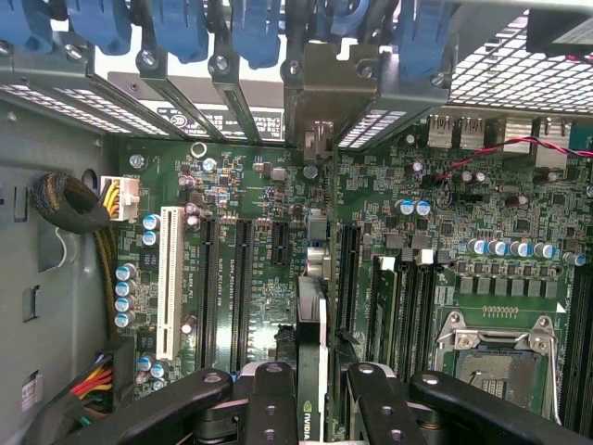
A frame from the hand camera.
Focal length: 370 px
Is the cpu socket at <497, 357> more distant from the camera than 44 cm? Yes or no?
no

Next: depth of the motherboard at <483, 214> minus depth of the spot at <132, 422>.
by 14 cm

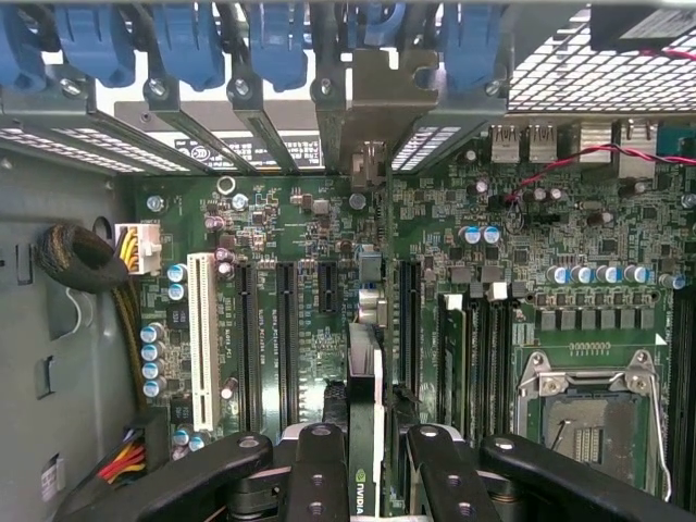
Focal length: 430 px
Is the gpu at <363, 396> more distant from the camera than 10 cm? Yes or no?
yes

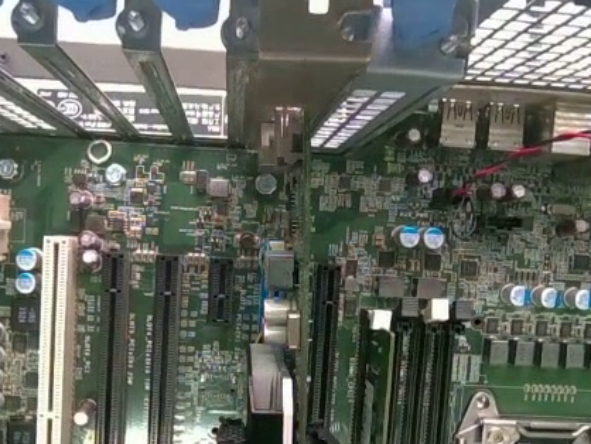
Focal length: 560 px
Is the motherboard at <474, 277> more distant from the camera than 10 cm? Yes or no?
yes

